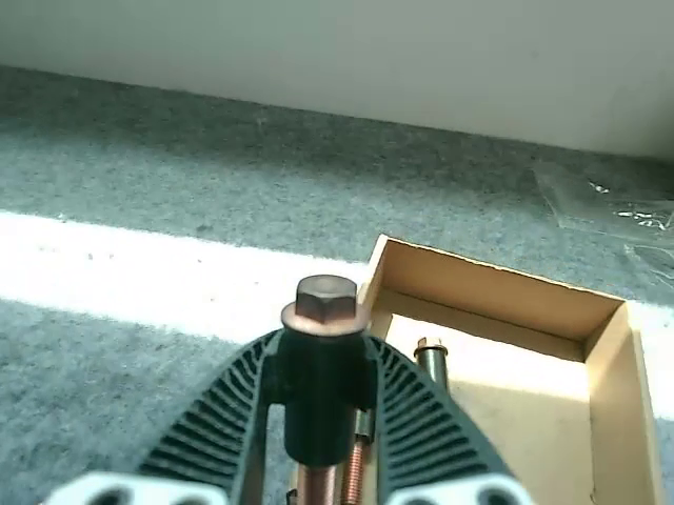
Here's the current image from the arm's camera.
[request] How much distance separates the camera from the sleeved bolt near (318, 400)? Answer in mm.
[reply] 117 millimetres.
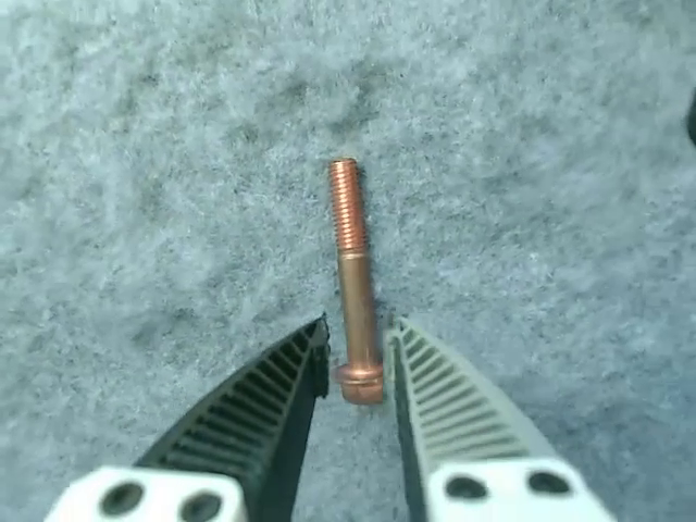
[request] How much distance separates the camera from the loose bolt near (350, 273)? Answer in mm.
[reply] 149 millimetres.
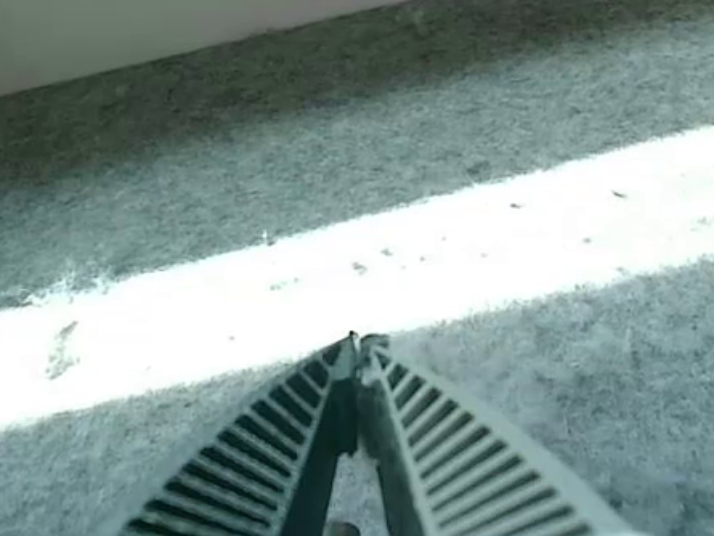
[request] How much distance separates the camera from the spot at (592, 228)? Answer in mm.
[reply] 284 millimetres.
